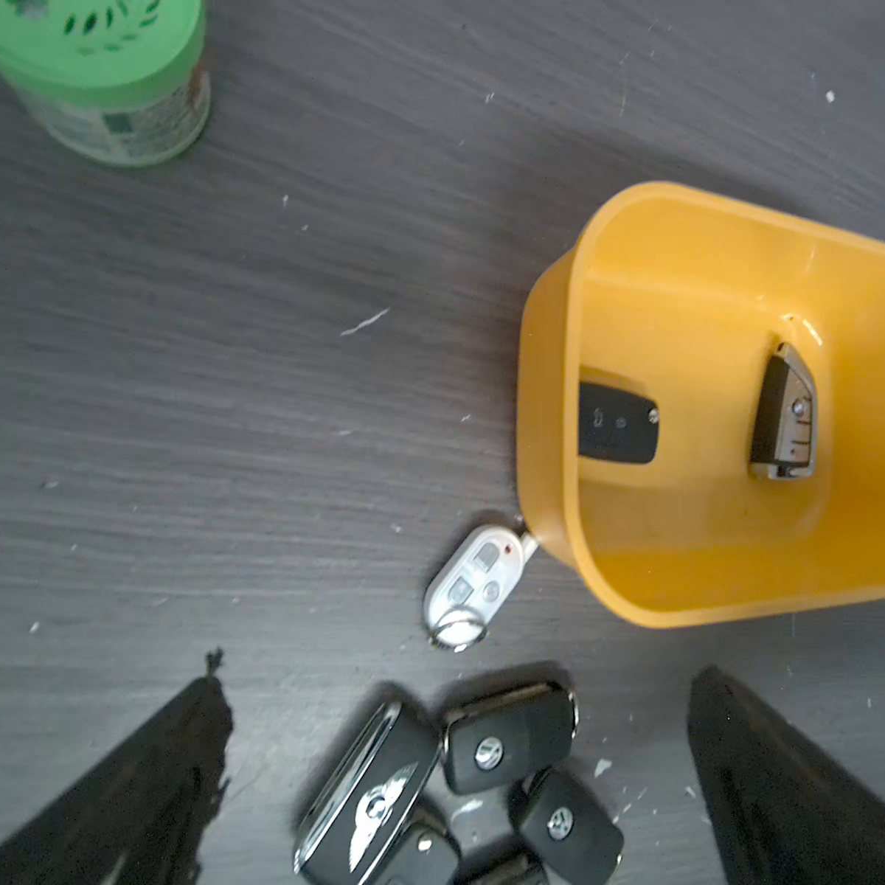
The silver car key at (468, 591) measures 3.2 cm across.
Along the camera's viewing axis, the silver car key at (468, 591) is 21.8 cm out.
